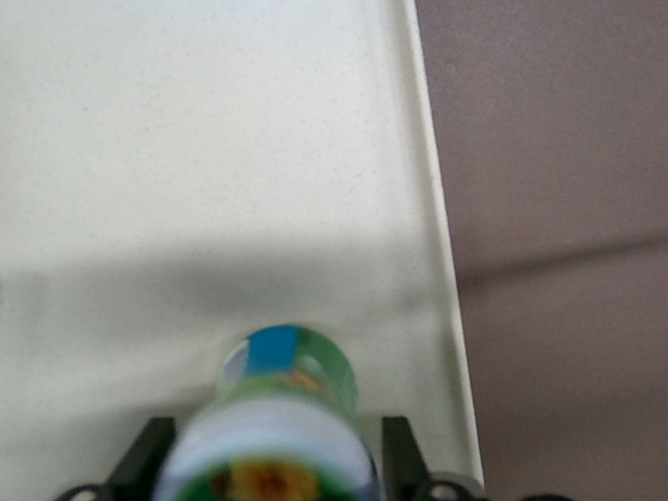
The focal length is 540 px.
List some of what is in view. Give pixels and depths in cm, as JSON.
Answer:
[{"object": "green gum", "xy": [275, 489], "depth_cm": 12.0}]

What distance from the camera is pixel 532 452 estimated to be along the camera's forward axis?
0.691 ft

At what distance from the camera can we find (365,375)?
0.202m

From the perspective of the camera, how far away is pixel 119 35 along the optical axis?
0.185 m

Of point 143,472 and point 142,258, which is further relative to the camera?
point 142,258

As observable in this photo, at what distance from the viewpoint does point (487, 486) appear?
0.695 ft

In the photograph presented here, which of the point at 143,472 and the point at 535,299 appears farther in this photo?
the point at 535,299

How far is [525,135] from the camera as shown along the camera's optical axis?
19.5 centimetres

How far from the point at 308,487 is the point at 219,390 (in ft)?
0.182

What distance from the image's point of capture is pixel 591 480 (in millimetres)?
213

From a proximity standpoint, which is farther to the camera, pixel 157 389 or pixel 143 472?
pixel 157 389

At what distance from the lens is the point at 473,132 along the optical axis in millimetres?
195

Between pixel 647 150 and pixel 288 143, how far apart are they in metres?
0.129

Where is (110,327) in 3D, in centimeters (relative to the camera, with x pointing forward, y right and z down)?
(19.8, -8.3, 2.9)

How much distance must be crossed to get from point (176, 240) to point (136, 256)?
0.62 inches

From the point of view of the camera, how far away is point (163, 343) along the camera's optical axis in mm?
199

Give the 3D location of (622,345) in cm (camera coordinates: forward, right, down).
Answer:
(20.6, 10.9, 3.6)

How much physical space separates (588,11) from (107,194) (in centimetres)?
18.2
